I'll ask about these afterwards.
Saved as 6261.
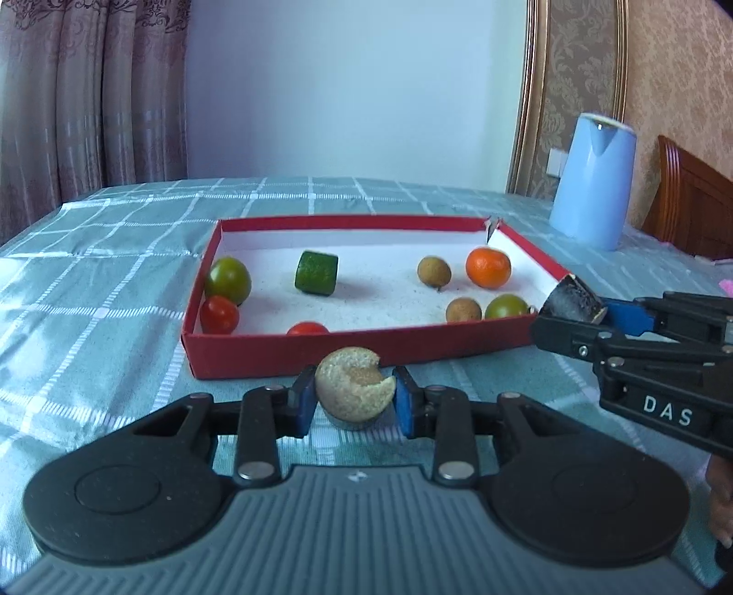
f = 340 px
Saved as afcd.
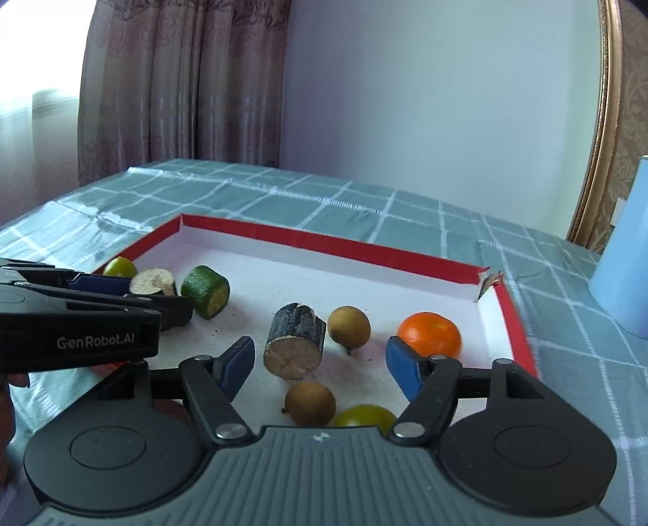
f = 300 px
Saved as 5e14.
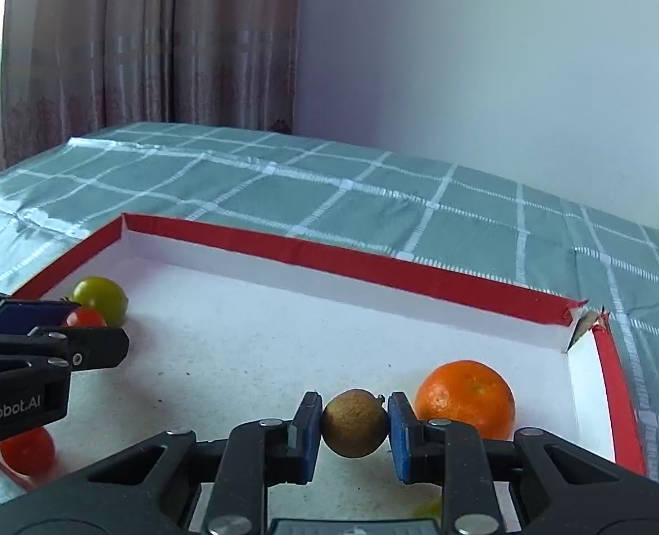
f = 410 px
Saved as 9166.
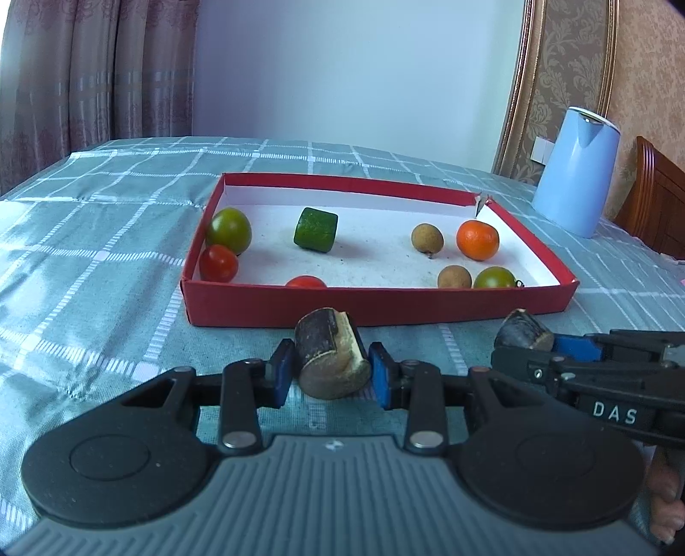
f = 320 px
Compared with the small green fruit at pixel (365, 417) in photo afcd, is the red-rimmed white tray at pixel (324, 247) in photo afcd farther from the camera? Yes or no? Yes.
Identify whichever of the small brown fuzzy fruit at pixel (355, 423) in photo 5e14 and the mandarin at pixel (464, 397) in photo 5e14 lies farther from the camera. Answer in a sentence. The mandarin sits farther back.
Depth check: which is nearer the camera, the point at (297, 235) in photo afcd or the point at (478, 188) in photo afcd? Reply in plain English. The point at (297, 235) in photo afcd, by the look of it.
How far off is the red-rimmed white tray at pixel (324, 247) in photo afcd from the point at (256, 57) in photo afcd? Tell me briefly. 1.14 m
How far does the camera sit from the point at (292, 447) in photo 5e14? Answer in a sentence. It's roughly 0.09 m from the lens.
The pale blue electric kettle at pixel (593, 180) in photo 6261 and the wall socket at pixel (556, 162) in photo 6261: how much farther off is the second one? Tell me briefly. 0.48 m more distance.
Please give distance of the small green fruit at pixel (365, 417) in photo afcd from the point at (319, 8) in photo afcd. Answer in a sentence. I get 1.38 m.
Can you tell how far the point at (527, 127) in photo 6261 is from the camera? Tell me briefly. Estimated at 0.89 m.
